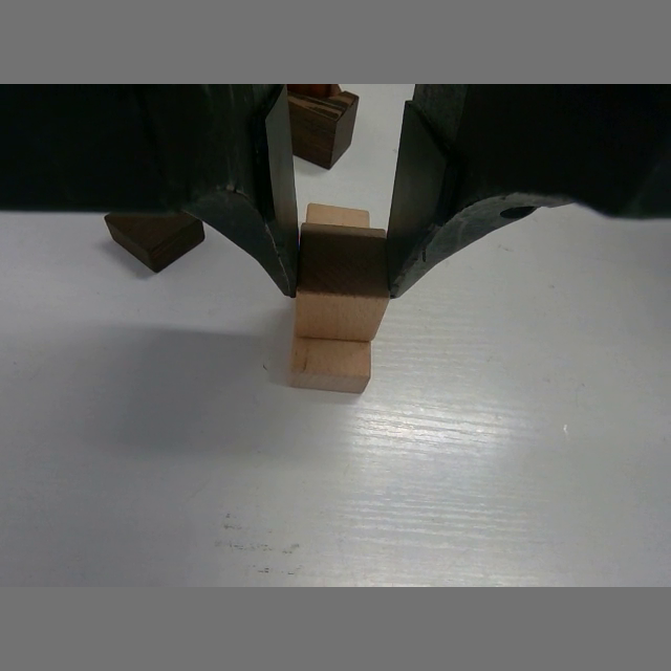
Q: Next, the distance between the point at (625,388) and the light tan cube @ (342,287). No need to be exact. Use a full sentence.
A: As the crow flies, the point at (625,388) to the light tan cube @ (342,287) is 5in.
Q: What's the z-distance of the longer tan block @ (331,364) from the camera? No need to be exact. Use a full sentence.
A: From the lens, the longer tan block @ (331,364) is about 6in away.
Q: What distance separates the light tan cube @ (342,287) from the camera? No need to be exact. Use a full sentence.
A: The estimated depth of the light tan cube @ (342,287) from the camera is 5in.
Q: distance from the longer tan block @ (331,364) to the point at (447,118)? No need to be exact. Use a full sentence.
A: The real-world distance between the longer tan block @ (331,364) and the point at (447,118) is approximately 4in.
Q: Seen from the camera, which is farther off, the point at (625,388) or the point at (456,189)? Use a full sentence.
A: Depth comparison of the point at (625,388) and the point at (456,189): the farther is the point at (625,388).
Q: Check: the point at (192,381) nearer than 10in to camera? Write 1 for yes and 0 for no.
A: 1
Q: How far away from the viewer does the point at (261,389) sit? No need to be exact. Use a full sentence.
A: The camera is separated from the point at (261,389) by 6in.
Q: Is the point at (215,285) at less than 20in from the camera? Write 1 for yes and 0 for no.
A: 1
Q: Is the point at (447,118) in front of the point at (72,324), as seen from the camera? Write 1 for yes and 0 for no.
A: 1
